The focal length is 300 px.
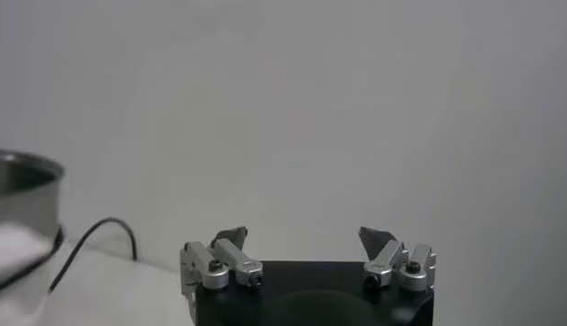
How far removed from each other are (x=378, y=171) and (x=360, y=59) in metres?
0.174

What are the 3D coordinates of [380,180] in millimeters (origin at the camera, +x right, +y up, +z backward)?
(154, -28, -467)

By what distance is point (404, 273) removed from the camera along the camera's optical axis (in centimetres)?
14.6

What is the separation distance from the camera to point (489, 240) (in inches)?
17.55

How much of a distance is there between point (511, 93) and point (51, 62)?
2.603ft

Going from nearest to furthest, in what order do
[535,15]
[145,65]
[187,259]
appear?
[187,259] → [535,15] → [145,65]

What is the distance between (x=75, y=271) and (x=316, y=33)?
57.2 centimetres

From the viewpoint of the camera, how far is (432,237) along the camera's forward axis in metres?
0.462

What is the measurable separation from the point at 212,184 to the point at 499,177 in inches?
17.91

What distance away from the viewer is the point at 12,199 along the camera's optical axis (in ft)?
0.795

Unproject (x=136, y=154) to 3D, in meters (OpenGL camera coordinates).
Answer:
(-0.273, 0.016, -0.555)

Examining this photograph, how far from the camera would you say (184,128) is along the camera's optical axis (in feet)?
1.731

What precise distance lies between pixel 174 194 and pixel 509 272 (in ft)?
1.855

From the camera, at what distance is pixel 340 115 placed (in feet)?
1.530

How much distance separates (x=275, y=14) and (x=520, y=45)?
1.169 ft

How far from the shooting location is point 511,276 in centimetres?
44.6

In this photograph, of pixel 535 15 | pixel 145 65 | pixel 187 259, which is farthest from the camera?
pixel 145 65

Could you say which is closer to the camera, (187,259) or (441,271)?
(187,259)

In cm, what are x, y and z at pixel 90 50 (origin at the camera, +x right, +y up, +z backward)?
(-35.6, 20.7, -55.3)

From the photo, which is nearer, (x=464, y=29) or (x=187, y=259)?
(x=187, y=259)

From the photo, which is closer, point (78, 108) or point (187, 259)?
point (187, 259)

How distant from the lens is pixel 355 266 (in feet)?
0.519

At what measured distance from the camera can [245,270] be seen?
0.140 meters
